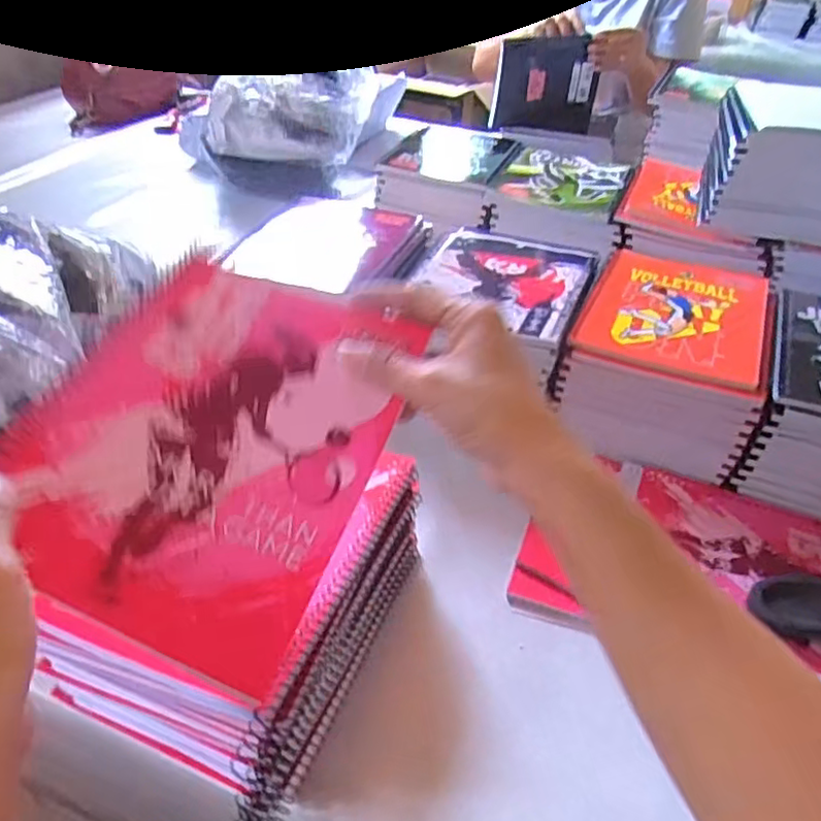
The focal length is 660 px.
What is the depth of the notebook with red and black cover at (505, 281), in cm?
62.7
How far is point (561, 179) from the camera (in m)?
0.848
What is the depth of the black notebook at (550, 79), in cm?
113.9
